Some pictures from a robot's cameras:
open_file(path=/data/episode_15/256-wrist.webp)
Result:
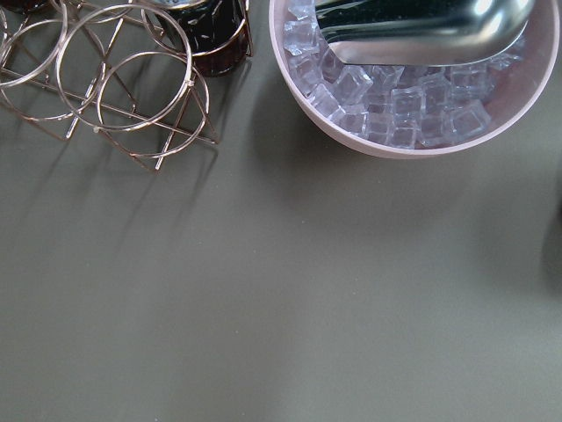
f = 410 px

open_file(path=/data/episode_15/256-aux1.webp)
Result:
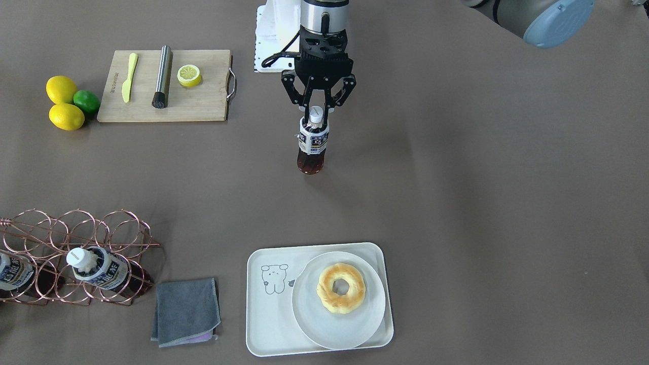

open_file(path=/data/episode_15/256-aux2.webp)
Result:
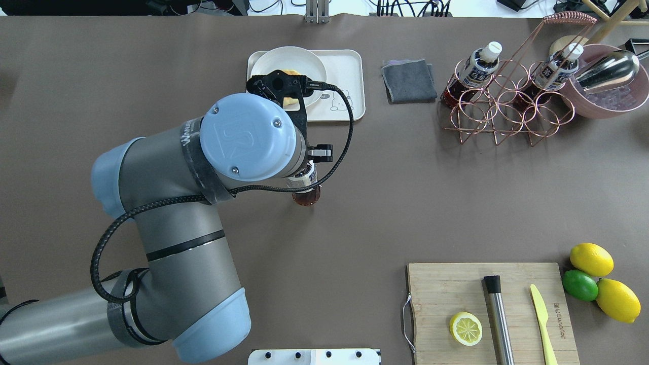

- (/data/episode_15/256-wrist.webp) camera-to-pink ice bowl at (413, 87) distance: 31.5 cm
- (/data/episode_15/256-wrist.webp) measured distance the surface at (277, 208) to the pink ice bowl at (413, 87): 14.9 cm
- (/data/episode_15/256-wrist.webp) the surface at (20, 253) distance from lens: 36.0 cm
